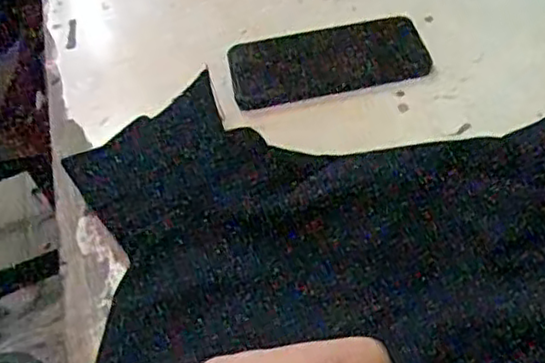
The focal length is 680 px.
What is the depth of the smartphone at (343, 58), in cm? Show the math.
Edge pixels: (231, 80), (424, 44)
Actual size parallel to the image plane ≈ 16.8 cm
Apparent size = √((424 − 231)² + (80 − 44)²) = 196 px
Depth = focal length × actual size ÷ apparent size = 680 × 16.8 ÷ 196 = 58.3 cm
